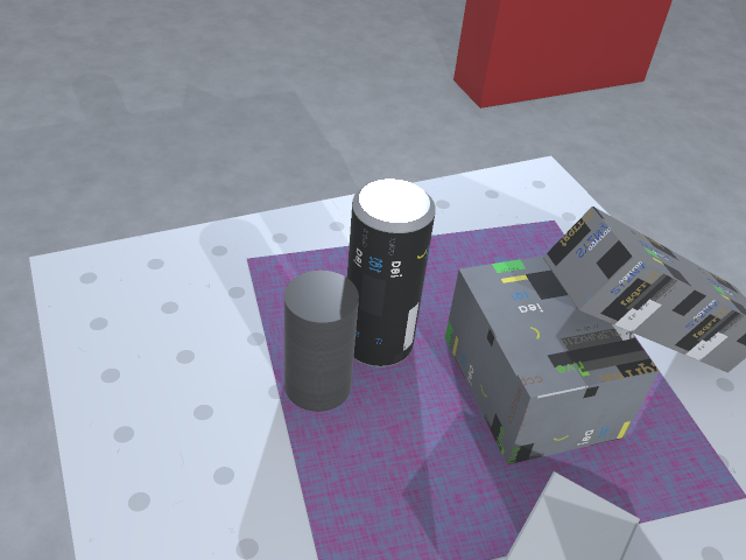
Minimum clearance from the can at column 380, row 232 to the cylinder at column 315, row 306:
10 mm
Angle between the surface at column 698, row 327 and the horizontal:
90 deg
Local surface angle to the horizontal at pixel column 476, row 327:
90 deg
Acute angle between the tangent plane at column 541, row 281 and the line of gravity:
90 deg
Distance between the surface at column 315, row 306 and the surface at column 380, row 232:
61 mm
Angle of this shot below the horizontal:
43 deg
